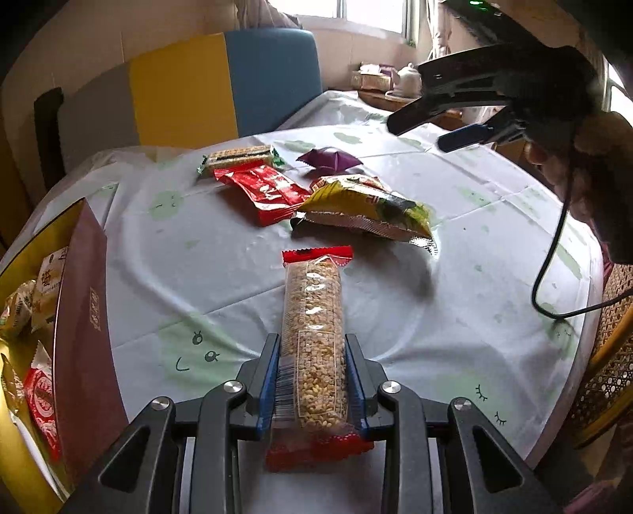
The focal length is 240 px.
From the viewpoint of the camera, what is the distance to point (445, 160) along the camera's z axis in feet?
1.13

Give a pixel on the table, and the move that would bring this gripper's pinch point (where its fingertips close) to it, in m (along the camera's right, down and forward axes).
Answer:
[475, 277], offset (0.132, -0.035, 0.032)

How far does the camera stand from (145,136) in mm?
621

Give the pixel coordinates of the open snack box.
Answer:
(83, 336)

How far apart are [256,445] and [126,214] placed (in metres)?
0.28

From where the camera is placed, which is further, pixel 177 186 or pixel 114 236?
pixel 177 186

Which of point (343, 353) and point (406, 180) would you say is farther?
point (406, 180)

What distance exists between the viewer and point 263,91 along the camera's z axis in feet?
2.34

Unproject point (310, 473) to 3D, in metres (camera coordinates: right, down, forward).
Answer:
(0.000, 0.088, 0.082)

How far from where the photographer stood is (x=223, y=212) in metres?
0.21

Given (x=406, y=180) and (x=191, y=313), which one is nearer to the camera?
(x=191, y=313)

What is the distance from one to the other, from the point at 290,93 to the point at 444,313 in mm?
981

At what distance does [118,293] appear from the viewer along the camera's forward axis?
0.14 metres

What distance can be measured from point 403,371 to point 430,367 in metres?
0.02

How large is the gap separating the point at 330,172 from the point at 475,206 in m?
0.19

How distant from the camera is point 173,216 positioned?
21.2 centimetres

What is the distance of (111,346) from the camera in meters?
0.12

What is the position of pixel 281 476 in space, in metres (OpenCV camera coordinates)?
(-0.013, 0.089, 0.081)

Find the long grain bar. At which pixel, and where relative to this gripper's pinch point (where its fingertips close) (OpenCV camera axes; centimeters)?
(313, 336), offset (0.1, -0.9, -2.8)

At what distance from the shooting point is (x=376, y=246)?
18.4cm
